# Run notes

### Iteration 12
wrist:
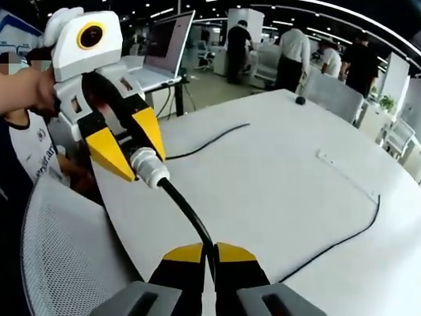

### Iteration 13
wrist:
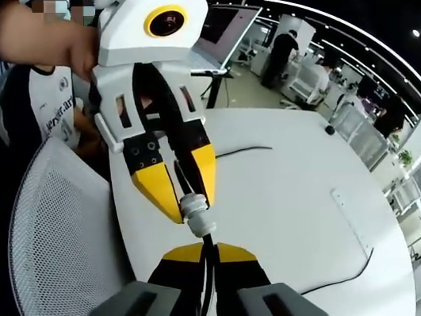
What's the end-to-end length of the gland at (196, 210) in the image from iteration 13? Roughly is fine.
3 cm.
